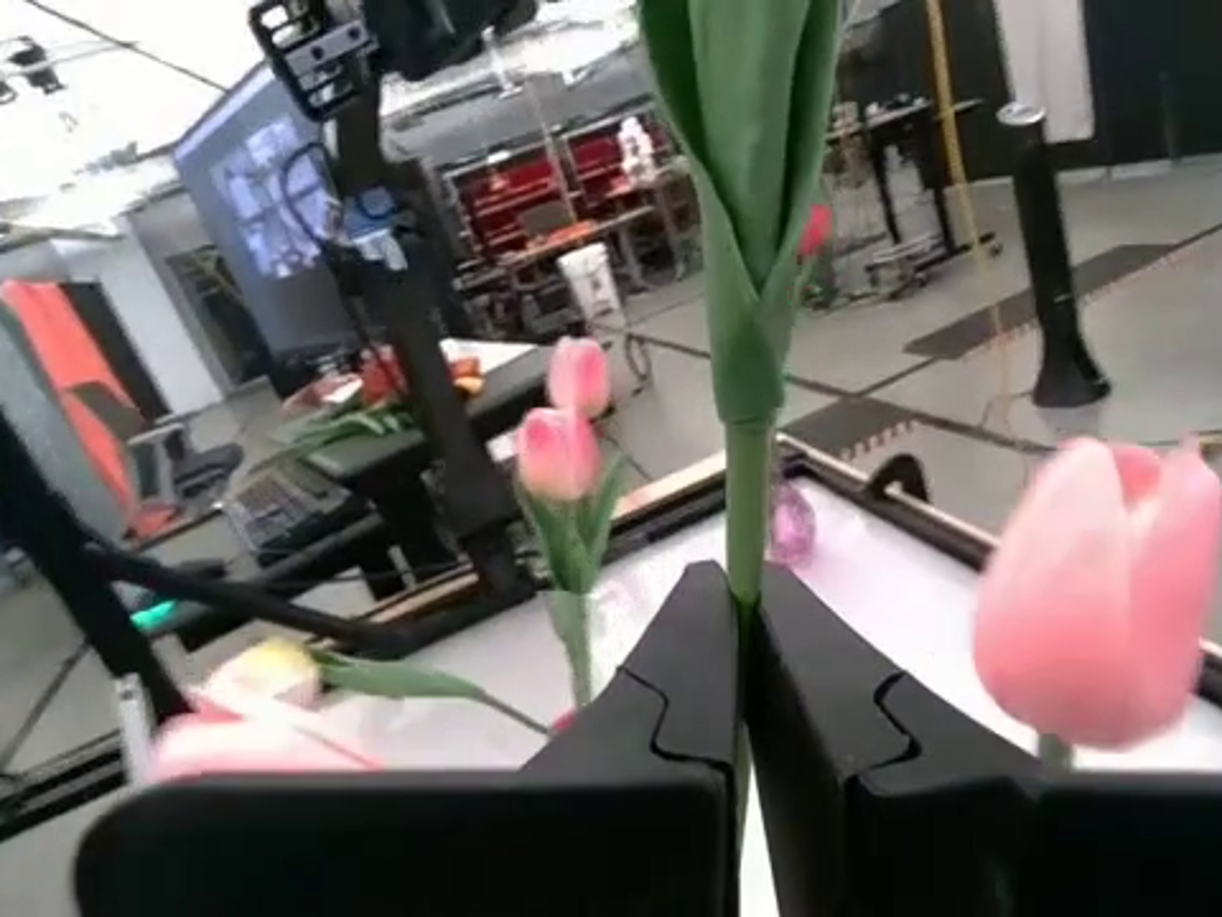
(1) The pink tulip at (x=1098, y=576) — how long is it?
Solution: Tip to tip, the pink tulip at (x=1098, y=576) measures about 47mm.
(2) Guess how far the stem at (x=747, y=441) is from the lens.
Solution: The camera sees the stem at (x=747, y=441) at a depth of 100mm.
(3) Find which of the pink tulip at (x=1098, y=576) and the flower at (x=579, y=373) lies farther from the camera.
Solution: Comparing the flower at (x=579, y=373) and the pink tulip at (x=1098, y=576), the more distant object is the flower.
